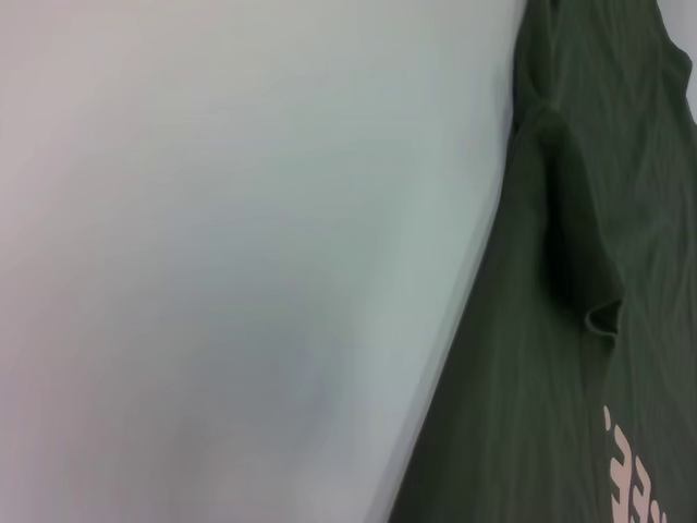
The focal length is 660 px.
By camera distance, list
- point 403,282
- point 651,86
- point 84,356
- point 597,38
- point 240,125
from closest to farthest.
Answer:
point 84,356 → point 240,125 → point 403,282 → point 597,38 → point 651,86

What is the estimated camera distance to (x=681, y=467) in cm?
47.4

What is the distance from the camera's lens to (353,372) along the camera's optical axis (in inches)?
7.63

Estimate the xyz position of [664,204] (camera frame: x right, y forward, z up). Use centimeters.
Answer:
(26.5, 54.8, 5.0)

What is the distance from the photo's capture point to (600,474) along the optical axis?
1.113 feet

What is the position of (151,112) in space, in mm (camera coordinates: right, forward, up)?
(-42, 149, 34)

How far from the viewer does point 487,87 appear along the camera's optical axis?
304 mm

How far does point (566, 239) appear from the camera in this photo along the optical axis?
301 millimetres

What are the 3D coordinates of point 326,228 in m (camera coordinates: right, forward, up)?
(-0.004, 0.194, 0.011)

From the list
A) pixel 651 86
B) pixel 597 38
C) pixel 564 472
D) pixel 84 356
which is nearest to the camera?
pixel 84 356

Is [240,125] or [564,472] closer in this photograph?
[240,125]

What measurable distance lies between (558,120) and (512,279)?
0.08m

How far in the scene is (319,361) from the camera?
0.18 meters

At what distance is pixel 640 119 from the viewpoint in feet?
1.71

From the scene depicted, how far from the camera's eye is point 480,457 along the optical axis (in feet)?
0.80

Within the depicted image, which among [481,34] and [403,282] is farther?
[481,34]

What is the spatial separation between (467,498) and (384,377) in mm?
61

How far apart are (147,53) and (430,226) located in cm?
12.6

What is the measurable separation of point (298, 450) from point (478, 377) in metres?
0.10

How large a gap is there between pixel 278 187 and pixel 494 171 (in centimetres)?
14.9

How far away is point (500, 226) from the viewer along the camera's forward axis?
0.956ft

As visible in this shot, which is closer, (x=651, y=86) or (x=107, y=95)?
(x=107, y=95)

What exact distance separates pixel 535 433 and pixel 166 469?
0.19 metres
